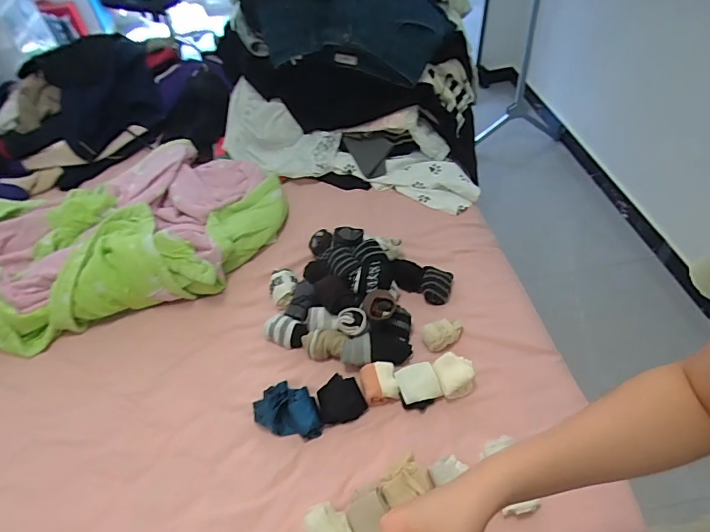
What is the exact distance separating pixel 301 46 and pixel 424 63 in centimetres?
29.8

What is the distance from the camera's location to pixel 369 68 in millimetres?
1120

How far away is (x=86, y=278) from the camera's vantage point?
0.93 m

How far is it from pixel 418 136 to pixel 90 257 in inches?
32.55

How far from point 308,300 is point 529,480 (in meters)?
0.63

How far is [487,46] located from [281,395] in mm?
2316

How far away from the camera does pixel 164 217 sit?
3.621ft

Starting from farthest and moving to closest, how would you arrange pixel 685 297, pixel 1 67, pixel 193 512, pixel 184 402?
pixel 1 67 → pixel 685 297 → pixel 184 402 → pixel 193 512

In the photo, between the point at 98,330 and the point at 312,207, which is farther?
the point at 312,207

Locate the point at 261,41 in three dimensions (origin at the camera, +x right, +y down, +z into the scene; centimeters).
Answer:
(-23.4, -55.9, 115.7)

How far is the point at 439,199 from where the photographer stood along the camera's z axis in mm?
1144

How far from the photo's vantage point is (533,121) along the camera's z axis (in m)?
2.23

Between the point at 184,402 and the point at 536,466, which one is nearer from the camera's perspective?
the point at 536,466

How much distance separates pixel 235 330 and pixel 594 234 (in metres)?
1.53

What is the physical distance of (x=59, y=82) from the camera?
1.40 meters

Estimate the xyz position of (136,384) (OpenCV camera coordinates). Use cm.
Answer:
(-42.8, 23.5, 85.7)

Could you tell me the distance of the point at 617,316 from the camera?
1610 millimetres

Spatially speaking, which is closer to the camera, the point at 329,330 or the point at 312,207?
the point at 329,330

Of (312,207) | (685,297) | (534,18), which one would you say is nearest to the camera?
(312,207)

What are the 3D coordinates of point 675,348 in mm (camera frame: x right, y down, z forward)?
(1126, 294, 1543)

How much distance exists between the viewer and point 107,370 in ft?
2.90

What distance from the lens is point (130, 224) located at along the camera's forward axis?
1030mm

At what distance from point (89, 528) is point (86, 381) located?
11.41 inches
